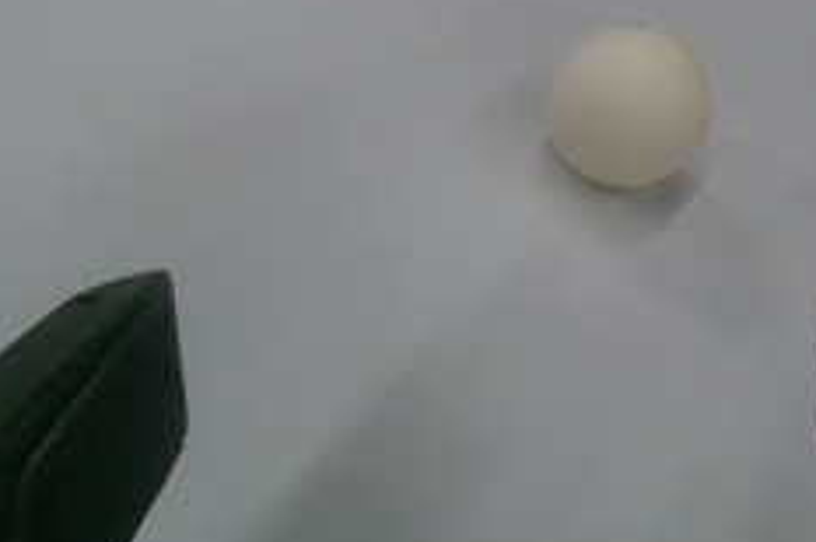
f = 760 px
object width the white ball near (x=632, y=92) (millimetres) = 37
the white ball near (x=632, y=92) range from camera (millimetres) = 175
